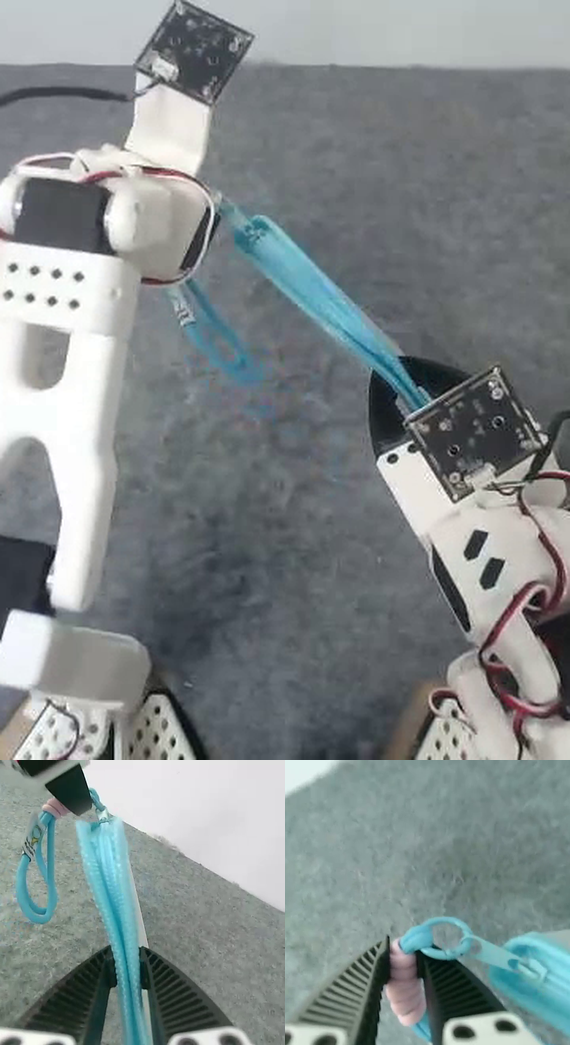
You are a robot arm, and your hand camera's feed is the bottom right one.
**Question:** I'm trying to figure out if point (x=382, y=802) or the pink bead at (x=405, y=988) is closer to the camera. Which? Reply in plain English.
**Answer:** The nearer one is the pink bead at (x=405, y=988).

**Question:** What depth does the camera see point (x=447, y=938) at? Reply in plain English.
**Answer:** Around 261 mm.

**Question:** Please tell me the depth of point (x=482, y=876) as seen from the camera. Reply in plain English.
**Answer:** 269 mm.

**Question:** how far away is point (x=428, y=825) from the camera in this shot
Reply in plain English.
**Answer:** Point (x=428, y=825) sits about 273 mm away.

**Question:** Depth estimate for point (x=325, y=830), please. Reply in plain English.
**Answer:** Estimated at 286 mm.

**Question:** If you measured straight from the pink bead at (x=405, y=988) to point (x=289, y=978) with a ruler, what would you get? Reply in plain English.
**Answer:** They're about 198 mm apart.

